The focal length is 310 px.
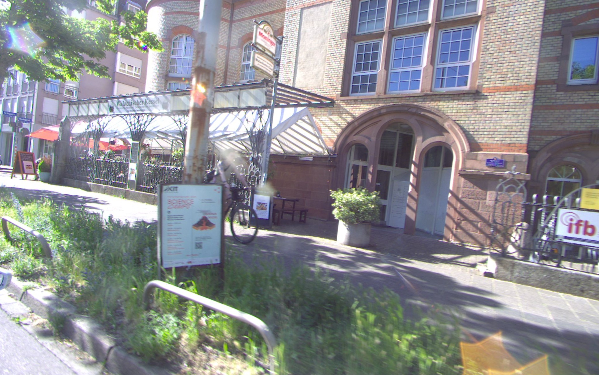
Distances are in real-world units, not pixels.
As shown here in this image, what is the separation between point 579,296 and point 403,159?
360 inches

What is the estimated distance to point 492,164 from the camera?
8715 millimetres

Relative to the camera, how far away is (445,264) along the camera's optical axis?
602cm

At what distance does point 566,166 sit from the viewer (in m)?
9.84

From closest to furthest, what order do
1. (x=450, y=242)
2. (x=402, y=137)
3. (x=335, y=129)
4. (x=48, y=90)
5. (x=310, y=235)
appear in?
(x=310, y=235) < (x=450, y=242) < (x=335, y=129) < (x=402, y=137) < (x=48, y=90)

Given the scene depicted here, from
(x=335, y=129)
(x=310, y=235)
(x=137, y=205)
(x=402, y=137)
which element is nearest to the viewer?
(x=310, y=235)

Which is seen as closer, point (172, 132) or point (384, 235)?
point (384, 235)

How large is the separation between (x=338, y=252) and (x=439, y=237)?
19.3ft

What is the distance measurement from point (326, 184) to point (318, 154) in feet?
3.64

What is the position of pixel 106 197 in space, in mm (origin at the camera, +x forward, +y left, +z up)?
(11158, 7053, -63)

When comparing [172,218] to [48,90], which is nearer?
[172,218]

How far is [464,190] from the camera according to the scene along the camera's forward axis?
9.07 meters

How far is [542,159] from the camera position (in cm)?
982

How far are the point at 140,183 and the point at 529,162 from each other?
1308 cm

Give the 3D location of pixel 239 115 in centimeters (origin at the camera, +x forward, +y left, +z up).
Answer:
(1053, 209, 263)

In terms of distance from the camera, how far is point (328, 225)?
409 inches

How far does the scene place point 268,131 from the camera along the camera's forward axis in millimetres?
8499

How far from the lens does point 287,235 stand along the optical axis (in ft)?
23.9

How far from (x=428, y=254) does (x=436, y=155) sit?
620cm

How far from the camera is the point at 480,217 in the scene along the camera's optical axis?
8.81 m

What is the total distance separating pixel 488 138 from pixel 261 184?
21.6 ft

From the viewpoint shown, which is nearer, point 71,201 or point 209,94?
point 209,94

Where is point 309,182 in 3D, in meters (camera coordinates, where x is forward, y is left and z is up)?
(11.81, -0.33, 0.50)
